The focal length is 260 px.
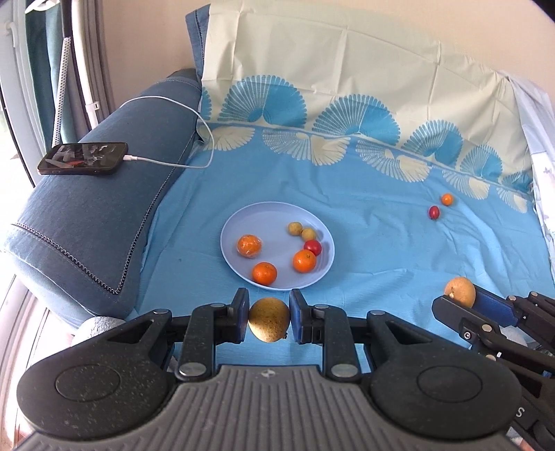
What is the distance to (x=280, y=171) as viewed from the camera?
0.602 m

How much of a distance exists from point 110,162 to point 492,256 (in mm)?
844

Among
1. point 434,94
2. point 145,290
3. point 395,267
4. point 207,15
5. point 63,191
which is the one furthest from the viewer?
point 434,94

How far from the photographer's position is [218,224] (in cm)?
47.5

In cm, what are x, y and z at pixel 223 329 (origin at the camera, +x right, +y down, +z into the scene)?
(-1.9, 3.9, 9.7)

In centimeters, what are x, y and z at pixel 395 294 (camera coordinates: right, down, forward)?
(21.5, 10.6, 40.0)

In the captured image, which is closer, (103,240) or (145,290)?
(103,240)

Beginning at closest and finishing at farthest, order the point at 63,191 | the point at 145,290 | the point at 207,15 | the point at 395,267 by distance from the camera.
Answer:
the point at 63,191
the point at 145,290
the point at 395,267
the point at 207,15

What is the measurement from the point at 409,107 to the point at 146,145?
74.4 centimetres

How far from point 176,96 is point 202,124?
12.4cm

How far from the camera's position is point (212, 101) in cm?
65.3

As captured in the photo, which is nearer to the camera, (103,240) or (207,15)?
(103,240)

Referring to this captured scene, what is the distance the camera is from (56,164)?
29.3 cm

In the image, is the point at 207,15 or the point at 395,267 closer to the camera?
the point at 395,267

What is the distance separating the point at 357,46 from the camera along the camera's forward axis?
1.853 feet

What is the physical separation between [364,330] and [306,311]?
26mm

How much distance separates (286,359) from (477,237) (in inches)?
23.02

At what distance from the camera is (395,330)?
83 mm

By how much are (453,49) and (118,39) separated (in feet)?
3.964

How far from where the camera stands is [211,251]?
0.432 metres

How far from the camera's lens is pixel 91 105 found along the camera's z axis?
0.614 meters

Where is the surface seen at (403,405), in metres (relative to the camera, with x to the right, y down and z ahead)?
(0.031, 0.040, 0.044)

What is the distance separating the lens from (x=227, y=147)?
26.28 inches
